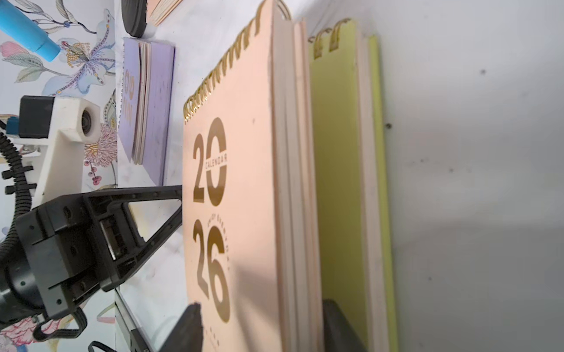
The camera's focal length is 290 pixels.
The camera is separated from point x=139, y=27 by 374 mm.
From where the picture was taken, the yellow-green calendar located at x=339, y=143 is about 108 mm away.
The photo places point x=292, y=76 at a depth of 79 mm.
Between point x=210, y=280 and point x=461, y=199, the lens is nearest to point x=461, y=199.
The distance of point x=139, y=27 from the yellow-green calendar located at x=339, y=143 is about 386 mm.
